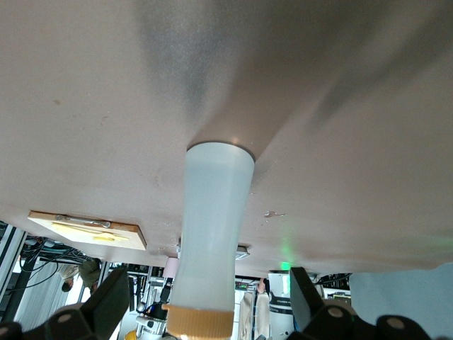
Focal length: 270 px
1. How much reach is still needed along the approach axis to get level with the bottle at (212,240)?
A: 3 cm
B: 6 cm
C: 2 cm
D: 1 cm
B
